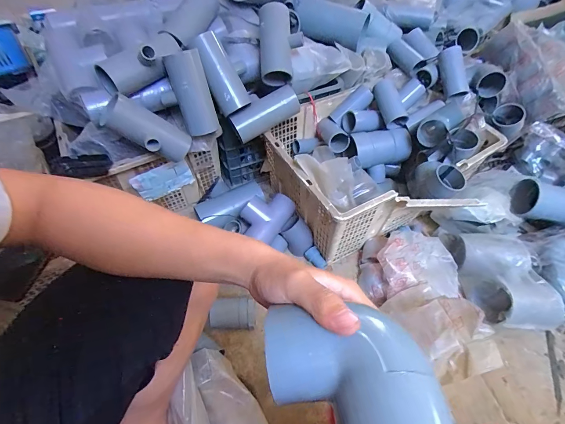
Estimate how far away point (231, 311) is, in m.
0.656
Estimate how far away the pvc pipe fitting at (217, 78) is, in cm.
65.1
